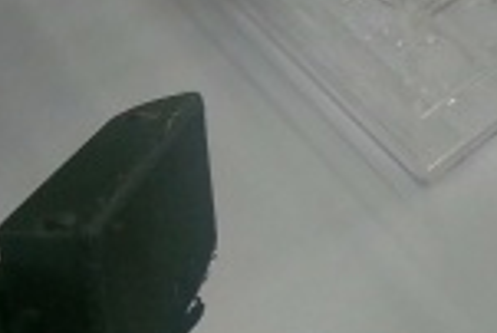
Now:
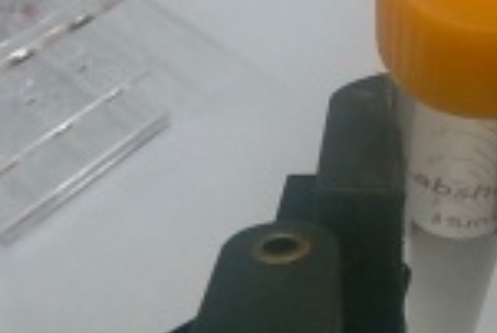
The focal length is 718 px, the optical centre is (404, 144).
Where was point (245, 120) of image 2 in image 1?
out of view
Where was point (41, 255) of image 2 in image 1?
[468, 206]
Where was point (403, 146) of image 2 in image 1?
moved
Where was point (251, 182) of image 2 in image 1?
out of view
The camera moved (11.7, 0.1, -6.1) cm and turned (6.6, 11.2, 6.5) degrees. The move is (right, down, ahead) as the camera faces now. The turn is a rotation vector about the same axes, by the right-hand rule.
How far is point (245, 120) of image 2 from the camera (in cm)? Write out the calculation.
Match in image 1: out of view, so can't triangulate
Depth by eye ≈ 31.1 cm
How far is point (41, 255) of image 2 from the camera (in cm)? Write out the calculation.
Match in image 1: (468, 206)
Lens distortion: small
With the camera's turn undone = (468, 206) rotated by (-6.6, -11.2, -6.5) degrees = (339, 291)
Shift in x = 339 - 41 = 298 px
Pixels from centre = 339 - 404 = -65 px
Depth = (focal length * move right - pixels from centre * move ahead) / shift = (718 * 11.7 - (-65) * (-6.1)) / 298 = (8400.6 - 396.5) / 298 = 8004.1 / 298 = 26.9 cm
